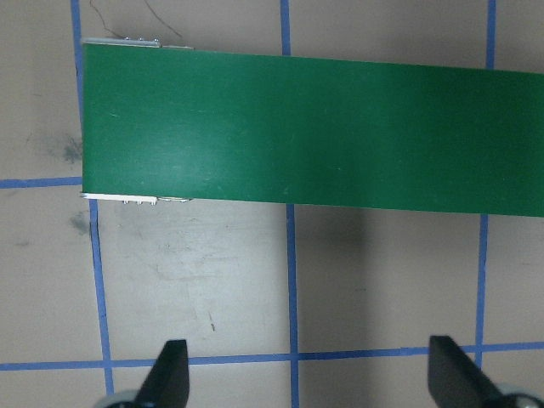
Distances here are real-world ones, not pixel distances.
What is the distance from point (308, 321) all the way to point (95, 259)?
278 millimetres

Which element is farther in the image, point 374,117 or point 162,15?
point 162,15

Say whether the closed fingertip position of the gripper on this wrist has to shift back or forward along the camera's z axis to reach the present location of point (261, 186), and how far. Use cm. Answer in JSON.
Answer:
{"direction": "forward", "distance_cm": 25.1}

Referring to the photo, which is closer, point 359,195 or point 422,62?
point 359,195

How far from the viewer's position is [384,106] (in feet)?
1.331

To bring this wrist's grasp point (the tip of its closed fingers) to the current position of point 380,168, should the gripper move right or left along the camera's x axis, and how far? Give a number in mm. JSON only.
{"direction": "right", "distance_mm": 98}

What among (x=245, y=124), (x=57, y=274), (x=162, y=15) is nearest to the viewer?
(x=245, y=124)

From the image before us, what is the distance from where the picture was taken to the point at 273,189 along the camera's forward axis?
0.412 meters

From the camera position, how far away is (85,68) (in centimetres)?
39.4

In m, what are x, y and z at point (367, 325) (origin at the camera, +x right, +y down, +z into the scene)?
(0.118, 0.157, 0.507)

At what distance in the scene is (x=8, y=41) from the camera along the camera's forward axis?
17.95 inches

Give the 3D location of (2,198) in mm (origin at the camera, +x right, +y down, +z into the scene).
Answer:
(-334, -6, 478)

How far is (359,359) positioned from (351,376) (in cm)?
2.5

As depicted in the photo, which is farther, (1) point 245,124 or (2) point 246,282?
(2) point 246,282

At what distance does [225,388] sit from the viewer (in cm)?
51.3

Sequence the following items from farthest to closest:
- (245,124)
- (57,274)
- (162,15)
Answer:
(57,274)
(162,15)
(245,124)

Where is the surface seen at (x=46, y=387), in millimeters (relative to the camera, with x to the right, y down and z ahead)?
(-298, 239, 508)

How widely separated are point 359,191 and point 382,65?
0.130m

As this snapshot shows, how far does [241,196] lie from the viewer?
412 mm

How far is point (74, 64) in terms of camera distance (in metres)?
0.461

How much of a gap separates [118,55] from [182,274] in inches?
10.25

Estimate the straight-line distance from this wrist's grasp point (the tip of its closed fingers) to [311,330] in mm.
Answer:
363

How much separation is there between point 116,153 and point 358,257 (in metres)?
0.307

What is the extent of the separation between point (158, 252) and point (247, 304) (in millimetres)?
130

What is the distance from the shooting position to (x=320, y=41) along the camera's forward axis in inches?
18.24

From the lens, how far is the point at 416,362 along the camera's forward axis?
51.5 cm

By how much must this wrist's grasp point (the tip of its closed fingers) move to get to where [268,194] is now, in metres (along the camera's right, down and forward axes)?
(-0.020, -0.068, 0.252)
